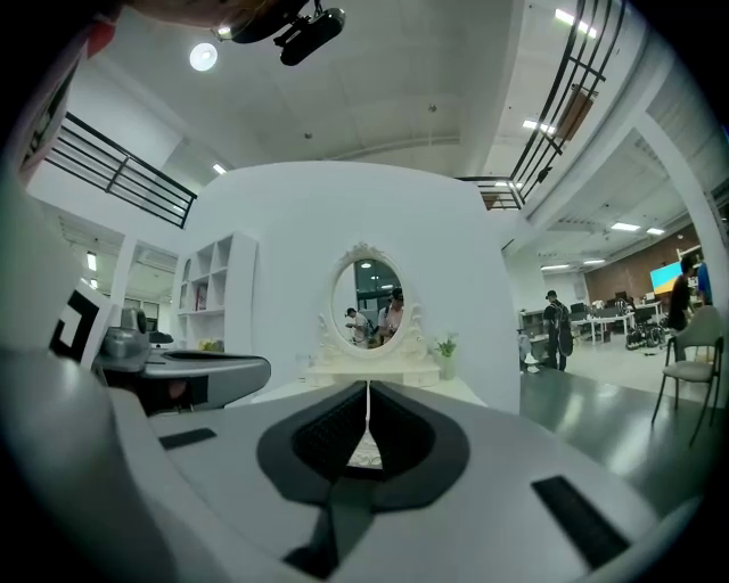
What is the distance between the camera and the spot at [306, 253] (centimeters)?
Around 122.2 centimeters.

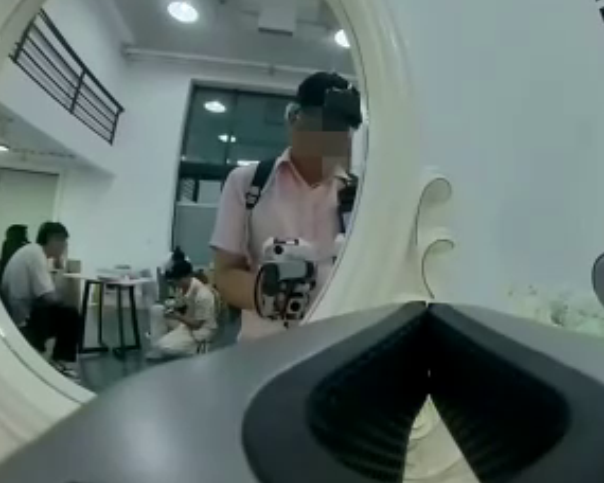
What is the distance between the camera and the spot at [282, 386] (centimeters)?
Around 7.6 centimeters.

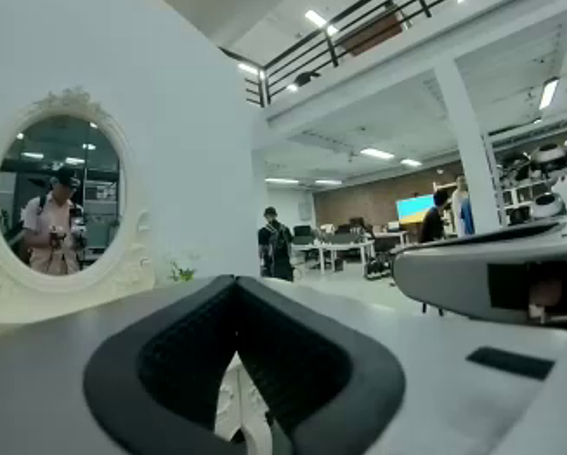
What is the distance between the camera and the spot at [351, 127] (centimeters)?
Around 404.1 centimeters.

